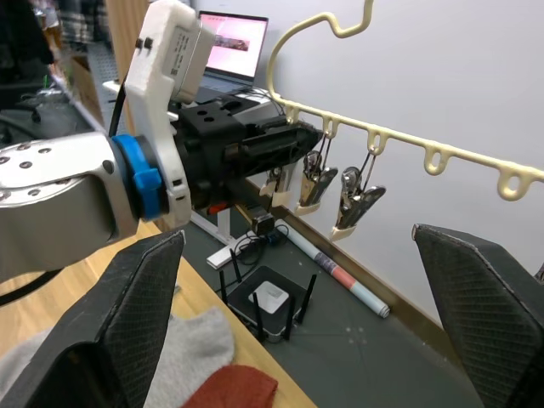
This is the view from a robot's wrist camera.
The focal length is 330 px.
Query: Can you tell how far pixel column 119, row 355 is from the camera?
Result: 63 mm
Query: So how far away from us is pixel column 212, row 370 in this picture?
Result: 333 mm
Query: Let me check the distance from pixel column 155, row 342 to pixel column 365, row 288.
Result: 1208 mm
Query: How far is pixel column 162, row 31 from me, looking through this camera?
Result: 159 mm
Query: Tell me how far into the scene pixel column 165, row 22 sits, measured from the camera.
Result: 158 mm
Query: distance from camera to pixel column 365, row 288?
Result: 1198 mm
Query: Along the viewing direction, how far away is pixel column 155, row 342?
Result: 80 mm
